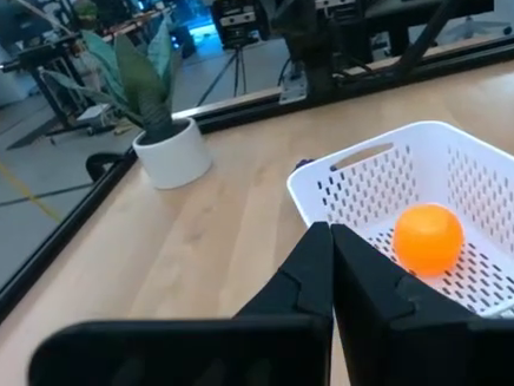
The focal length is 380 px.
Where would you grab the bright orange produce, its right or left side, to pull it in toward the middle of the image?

left

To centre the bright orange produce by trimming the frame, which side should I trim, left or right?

left

